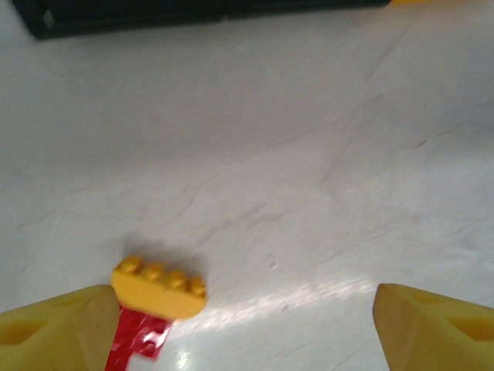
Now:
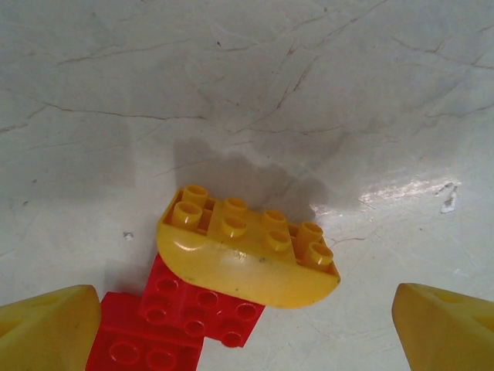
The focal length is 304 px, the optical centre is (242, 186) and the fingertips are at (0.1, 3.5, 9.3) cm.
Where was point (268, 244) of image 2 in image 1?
[170, 284]
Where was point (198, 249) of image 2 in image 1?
[133, 285]
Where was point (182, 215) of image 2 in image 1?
[125, 267]
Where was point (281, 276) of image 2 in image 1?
[176, 299]
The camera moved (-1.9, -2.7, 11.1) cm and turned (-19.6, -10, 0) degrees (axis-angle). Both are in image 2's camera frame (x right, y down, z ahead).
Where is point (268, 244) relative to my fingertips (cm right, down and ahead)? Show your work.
In image 1: (170, 284)
Lens distortion: small
Without the rotation = (170, 284) rotated by (19.6, 10, 0) degrees = (227, 176)
Parallax in y = 176 - 244 = -68 px
Pixels from centre = 176 - 186 = -10 px
Depth = (focal length × move down - pixels from centre × move ahead) / parallax = (304 × (-2.7) - (-10) × 11.1) / (-68) = (-820.8 - (-111)) / (-68) = -709.8 / (-68) = 10.4 cm
Right of the camera = (x - centre x) × depth / focal length = (268 - 242) × 10.4 / 304 = 0.9 cm
Down from the camera = (y - centre y) × depth / focal length = (244 - 186) × 10.4 / 304 = 2.0 cm
From the fingertips = (right, down, depth) - fingertips = (0.9, 2.0, 10.4) - (0.1, 3.5, 9.3) = (0.8, -1.5, 1.1) cm
Between the fingers? no
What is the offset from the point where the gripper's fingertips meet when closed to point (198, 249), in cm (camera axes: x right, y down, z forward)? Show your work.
In image 1: (133, 285)
Lens distortion: small
Without the rotation = (133, 285) rotated by (19.6, 10, 0) degrees = (194, 176)
Parallax in y = 176 - 249 = -73 px
Pixels from centre = 176 - 186 = -10 px
Depth = (focal length × move down - pixels from centre × move ahead) / parallax = (304 × (-2.7) - (-10) × 11.1) / (-73) = (-820.8 - (-111)) / (-73) = -709.8 / (-73) = 9.7 cm
Right of the camera = (x - centre x) × depth / focal length = (198 - 242) × 9.7 / 304 = -1.4 cm
Down from the camera = (y - centre y) × depth / focal length = (249 - 186) × 9.7 / 304 = 2.0 cm
From the fingertips = (right, down, depth) - fingertips = (-1.4, 2.0, 9.7) - (0.1, 3.5, 9.3) = (-1.5, -1.5, 0.4) cm
Between the fingers? maybe
